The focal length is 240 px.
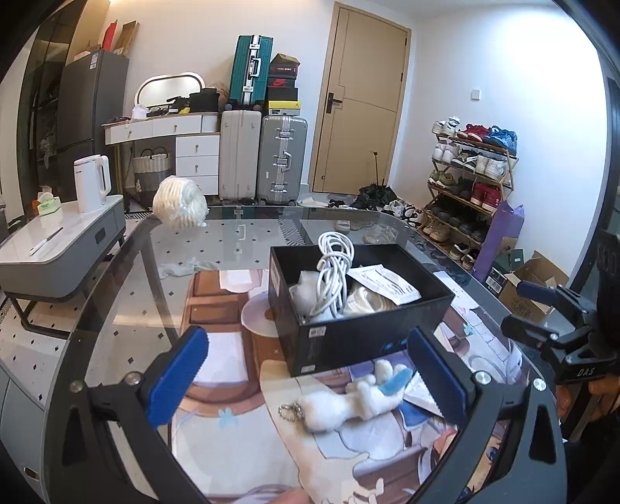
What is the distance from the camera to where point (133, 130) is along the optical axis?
1.234 metres

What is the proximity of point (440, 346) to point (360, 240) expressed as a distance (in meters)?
0.424

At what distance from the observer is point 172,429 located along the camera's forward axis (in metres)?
0.129

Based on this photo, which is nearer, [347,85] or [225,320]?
[225,320]

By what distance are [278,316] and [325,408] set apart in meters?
0.104

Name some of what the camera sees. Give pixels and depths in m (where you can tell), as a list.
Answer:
- small white cloth (181, 267): 0.327 m
- black box (364, 333): 0.193 m
- kettle (90, 188)
- white cable coil (333, 267)
- white yarn-like ball (179, 202): 0.388 m
- shoe rack (469, 174)

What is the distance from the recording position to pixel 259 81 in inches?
54.48

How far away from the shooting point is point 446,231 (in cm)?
166.7

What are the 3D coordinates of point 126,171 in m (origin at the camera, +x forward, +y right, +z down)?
(1.595, -1.654, -0.784)

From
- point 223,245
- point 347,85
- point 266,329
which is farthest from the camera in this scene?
point 347,85

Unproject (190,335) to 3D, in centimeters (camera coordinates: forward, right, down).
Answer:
(9.4, -5.3, 3.5)

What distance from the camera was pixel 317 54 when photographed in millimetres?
1642

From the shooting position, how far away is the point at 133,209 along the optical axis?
160.9 centimetres

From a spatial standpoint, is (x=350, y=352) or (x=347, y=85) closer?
(x=350, y=352)

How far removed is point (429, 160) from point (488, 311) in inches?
82.88

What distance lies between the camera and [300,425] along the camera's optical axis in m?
0.160

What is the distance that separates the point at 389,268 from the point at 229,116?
5.449 ft

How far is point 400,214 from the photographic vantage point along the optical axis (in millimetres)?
2008
